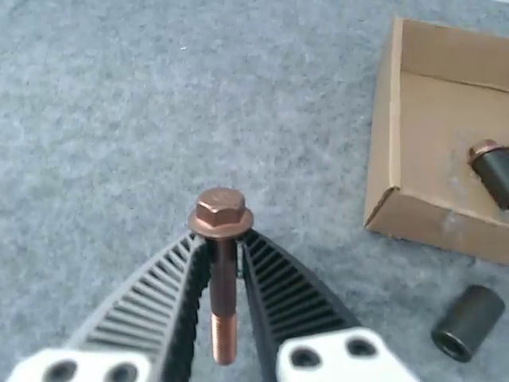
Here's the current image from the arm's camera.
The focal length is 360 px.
Operator: In the real world, how long is the loose sleeve at (469, 322)? Answer in inches. Number only.
Robot: 1.4
Operator: Next: the loose sleeve at (469, 322) or the copper bolt at (220, 263), which is closer to the camera?
Robot: copper bolt
